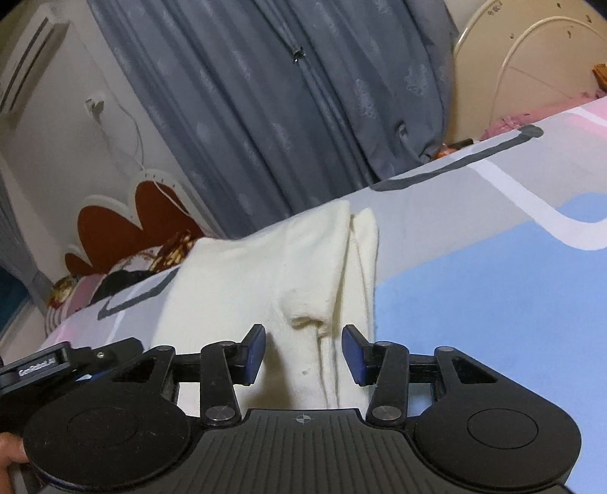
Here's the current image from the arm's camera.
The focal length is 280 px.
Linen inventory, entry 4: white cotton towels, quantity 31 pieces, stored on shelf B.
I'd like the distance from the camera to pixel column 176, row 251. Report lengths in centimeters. 118.6
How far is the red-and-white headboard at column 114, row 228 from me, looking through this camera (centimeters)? 134.6
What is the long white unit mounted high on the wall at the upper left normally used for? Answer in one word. Cooling
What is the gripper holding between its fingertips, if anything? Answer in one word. Nothing
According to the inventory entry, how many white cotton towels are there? The entry lists 31 pieces.
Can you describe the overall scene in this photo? A black two-fingered gripper is positioned over a bed in a bedroom, in front of a folded off-white cloth. The bed has a sheet with large grey, blue, white and pink shapes. Behind it are long grey-blue curtains, with a rounded red-and-white headboard on the left and a cream one on the right.
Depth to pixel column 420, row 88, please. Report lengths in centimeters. 80.3
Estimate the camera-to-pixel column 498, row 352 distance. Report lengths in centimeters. 13.8
